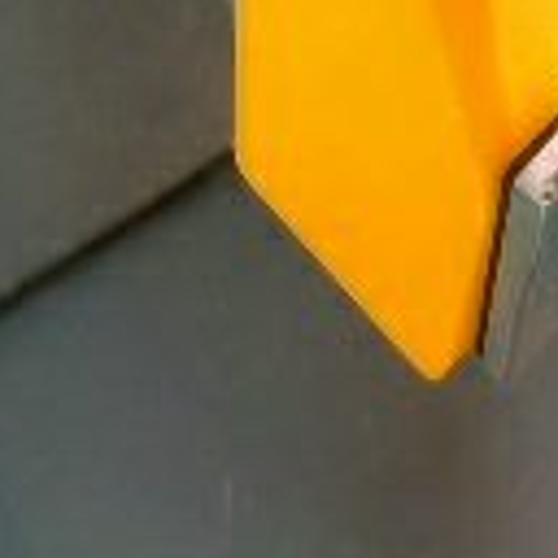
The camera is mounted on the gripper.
Operator: Under 27 cm from the camera, the spot at (425, 538)?
Robot: yes
Operator: I need the actual distance from the spot at (246, 324) to the spot at (538, 520), not the on-screen one. [centimetres]
Robot: 10.5
Operator: the depth at the spot at (246, 324), in centimetres?
Robot: 23.2
Operator: Between the spot at (438, 198) and the spot at (224, 23), which is at greater depth?
Robot: spot at (224, 23)
Operator: Find the depth of the spot at (538, 520). [centimetres]
Robot: 18.7
Operator: How much further away from here is the spot at (10, 124) than the spot at (486, 172), in centimetres?
Robot: 12.2
